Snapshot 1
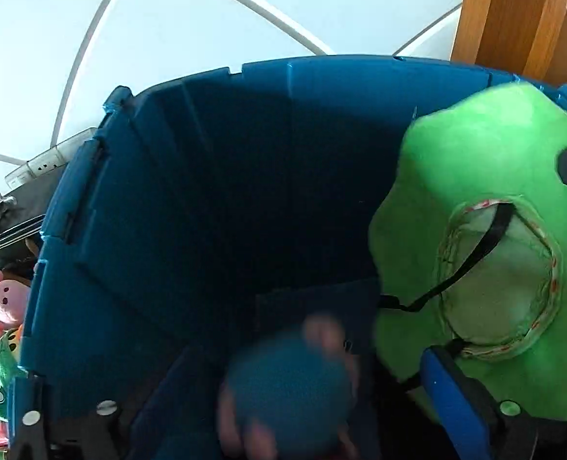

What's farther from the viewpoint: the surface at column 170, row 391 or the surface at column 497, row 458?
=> surface at column 170, row 391
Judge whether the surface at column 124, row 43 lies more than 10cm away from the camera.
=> Yes.
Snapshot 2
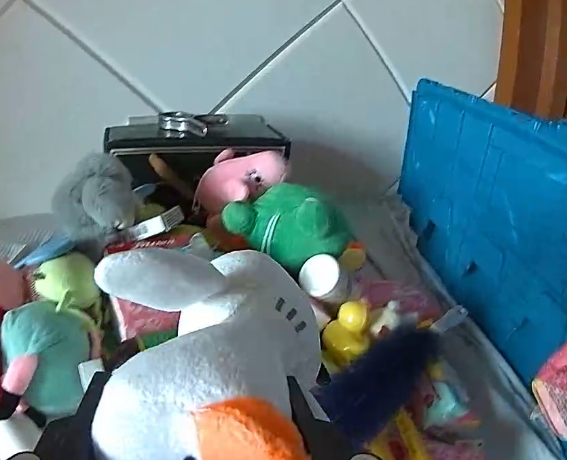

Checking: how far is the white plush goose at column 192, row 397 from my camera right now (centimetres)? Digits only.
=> 8.5
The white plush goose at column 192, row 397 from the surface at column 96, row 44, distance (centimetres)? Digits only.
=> 74.0
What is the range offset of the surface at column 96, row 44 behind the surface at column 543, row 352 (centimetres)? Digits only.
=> 24.7
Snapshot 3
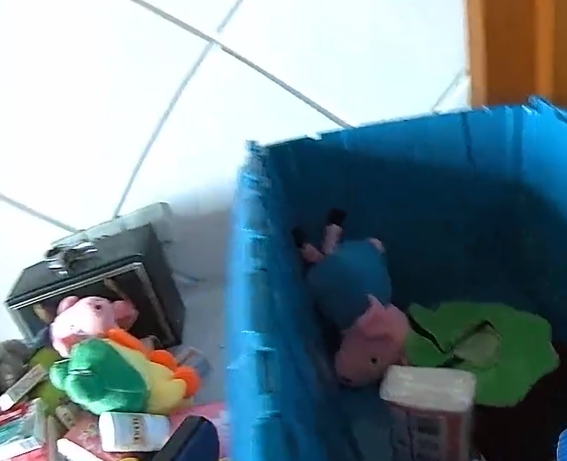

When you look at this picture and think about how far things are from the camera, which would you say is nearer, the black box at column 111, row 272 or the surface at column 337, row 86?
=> black box at column 111, row 272
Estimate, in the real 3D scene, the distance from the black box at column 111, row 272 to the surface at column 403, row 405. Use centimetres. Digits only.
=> 48.5
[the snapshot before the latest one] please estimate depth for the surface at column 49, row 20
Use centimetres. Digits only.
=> 59.3
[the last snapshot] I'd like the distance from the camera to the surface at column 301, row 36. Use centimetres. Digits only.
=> 73.7
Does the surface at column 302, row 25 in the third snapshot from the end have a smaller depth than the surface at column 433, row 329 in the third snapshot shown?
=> Yes.
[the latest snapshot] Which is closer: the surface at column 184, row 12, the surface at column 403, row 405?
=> surface at column 403, row 405
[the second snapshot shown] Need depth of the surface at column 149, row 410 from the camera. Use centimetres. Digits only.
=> 8.2
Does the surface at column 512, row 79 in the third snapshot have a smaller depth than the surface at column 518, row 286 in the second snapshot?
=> No.
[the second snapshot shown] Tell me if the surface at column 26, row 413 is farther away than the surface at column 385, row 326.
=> No.
